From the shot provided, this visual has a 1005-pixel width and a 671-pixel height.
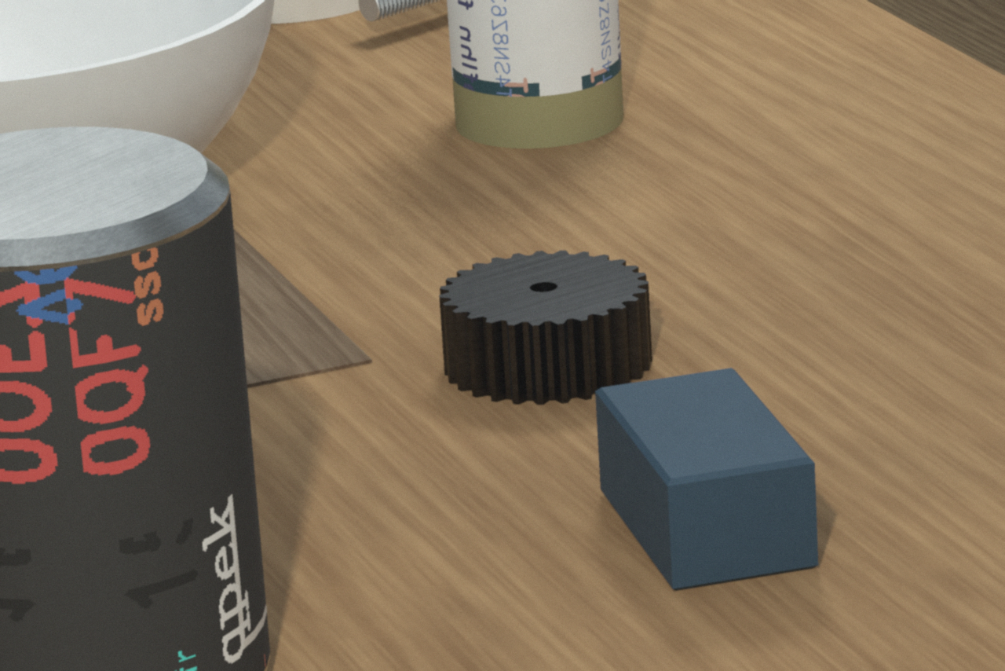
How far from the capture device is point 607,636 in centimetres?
89.4

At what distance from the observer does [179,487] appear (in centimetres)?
84.0

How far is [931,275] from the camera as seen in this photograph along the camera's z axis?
1078 millimetres

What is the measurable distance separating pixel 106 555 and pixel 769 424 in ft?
0.537

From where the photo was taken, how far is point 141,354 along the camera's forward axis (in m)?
0.826

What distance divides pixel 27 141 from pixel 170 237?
60 mm

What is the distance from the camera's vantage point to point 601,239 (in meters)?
1.116

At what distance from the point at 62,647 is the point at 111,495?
33 mm

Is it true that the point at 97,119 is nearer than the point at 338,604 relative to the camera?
No

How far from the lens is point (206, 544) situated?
849 mm

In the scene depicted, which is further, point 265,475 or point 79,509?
point 265,475

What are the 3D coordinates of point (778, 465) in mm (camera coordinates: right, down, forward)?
(58, 27, 908)

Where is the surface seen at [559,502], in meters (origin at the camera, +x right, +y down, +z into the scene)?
(0.013, 0.037, 0.960)

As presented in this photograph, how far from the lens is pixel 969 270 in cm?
107.9

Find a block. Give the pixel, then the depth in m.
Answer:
(707, 478), 0.904 m

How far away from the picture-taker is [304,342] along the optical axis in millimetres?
1057

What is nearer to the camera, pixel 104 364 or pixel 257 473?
pixel 104 364

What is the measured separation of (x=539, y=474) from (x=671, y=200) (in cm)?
18.2
